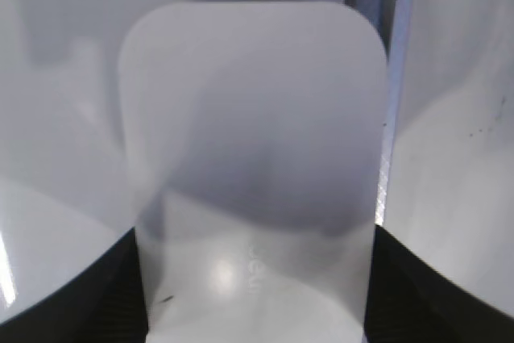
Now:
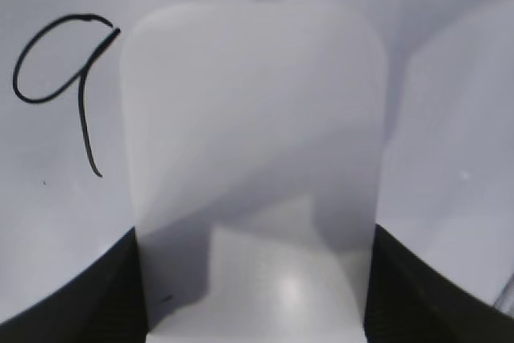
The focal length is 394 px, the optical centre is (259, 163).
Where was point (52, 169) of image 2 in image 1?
out of view
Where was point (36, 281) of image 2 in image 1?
out of view
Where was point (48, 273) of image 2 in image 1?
out of view
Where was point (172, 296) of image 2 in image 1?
moved
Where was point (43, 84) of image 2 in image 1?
out of view
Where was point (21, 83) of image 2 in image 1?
out of view
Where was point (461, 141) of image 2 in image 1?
out of view
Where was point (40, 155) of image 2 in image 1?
out of view
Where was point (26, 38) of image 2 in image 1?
out of view
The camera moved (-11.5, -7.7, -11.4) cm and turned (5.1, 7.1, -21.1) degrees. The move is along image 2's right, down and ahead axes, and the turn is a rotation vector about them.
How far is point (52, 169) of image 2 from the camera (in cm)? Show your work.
Same point in image 1: out of view, so can't triangulate
Estimated depth ~ 22.1 cm
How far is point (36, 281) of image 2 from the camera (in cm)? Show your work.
Same point in image 1: out of view, so can't triangulate
Estimated depth ~ 24.3 cm
